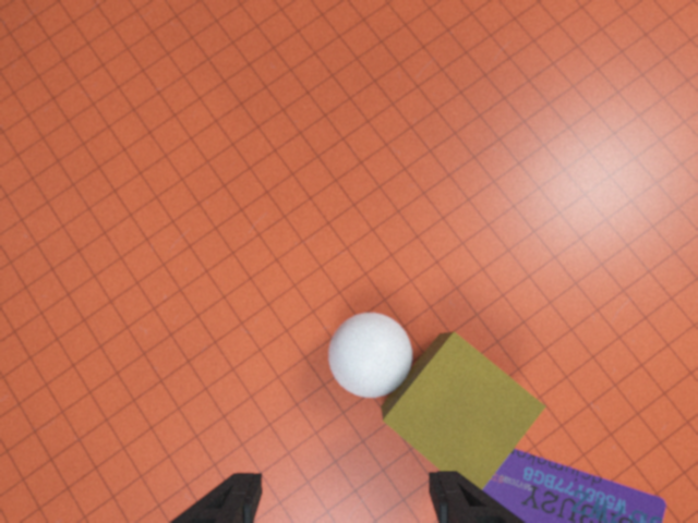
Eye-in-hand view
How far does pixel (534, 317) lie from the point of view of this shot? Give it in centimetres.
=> 26.7 cm
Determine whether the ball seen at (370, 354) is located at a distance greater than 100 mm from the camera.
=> Yes
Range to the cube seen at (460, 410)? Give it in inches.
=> 8.5 in
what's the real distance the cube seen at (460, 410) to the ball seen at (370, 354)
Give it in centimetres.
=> 4.5 cm
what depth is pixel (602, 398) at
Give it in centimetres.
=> 26.0 cm
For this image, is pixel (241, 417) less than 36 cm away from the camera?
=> Yes
